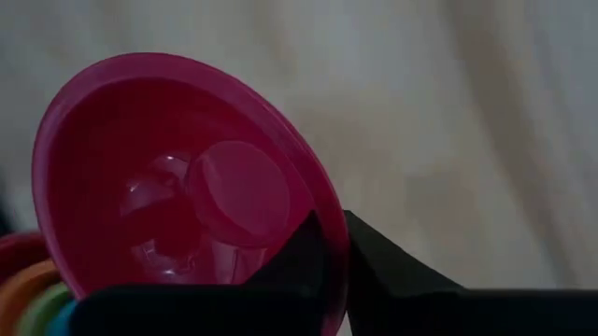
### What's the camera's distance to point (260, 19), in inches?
I'd estimate 9 inches.

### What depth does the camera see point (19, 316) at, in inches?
I'd say 8 inches.

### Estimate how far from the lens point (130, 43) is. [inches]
Close to 10 inches.

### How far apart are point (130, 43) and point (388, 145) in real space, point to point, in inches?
Looks like 9 inches.

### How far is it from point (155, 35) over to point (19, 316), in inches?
They're about 9 inches apart.

